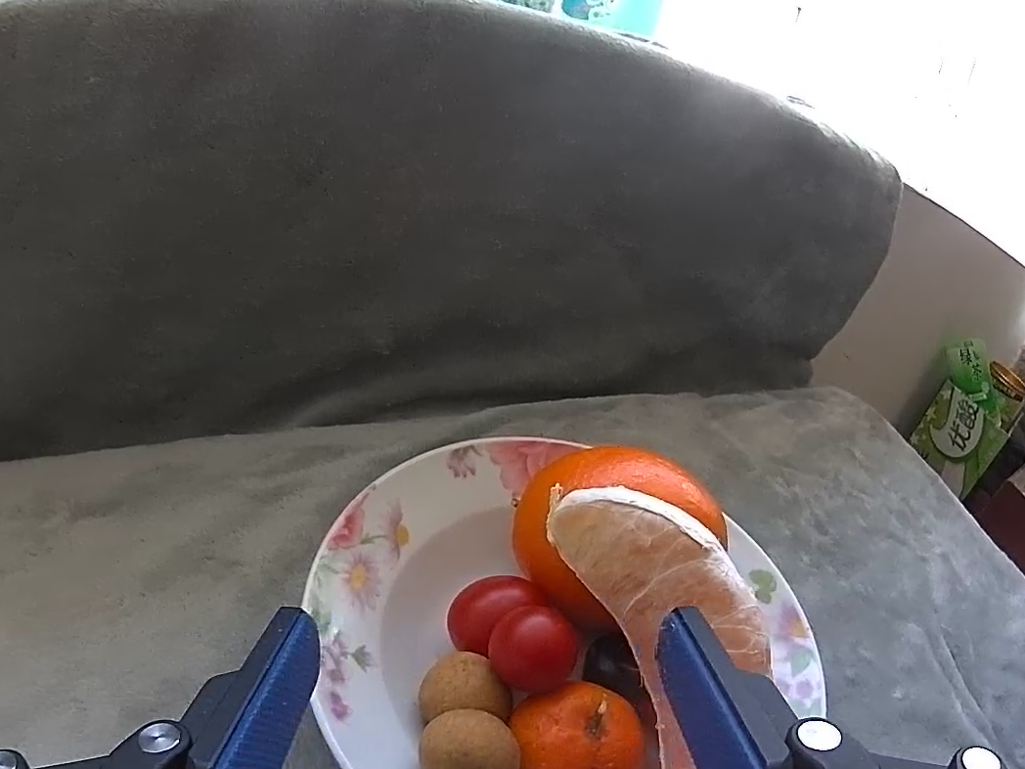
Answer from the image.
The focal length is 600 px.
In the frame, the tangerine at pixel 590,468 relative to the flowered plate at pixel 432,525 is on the right.
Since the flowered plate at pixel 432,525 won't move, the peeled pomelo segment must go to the left in the image to meet it.
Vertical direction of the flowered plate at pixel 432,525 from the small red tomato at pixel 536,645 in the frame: up
